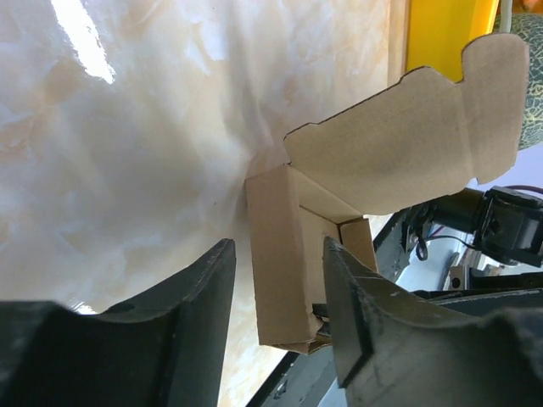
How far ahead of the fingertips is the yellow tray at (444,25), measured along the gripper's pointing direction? 18 centimetres
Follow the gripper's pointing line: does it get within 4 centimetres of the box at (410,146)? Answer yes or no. no
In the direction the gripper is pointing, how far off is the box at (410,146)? 4 centimetres
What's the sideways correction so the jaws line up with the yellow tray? right: 12 centimetres
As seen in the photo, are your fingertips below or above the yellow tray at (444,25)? below
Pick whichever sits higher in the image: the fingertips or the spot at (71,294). the fingertips
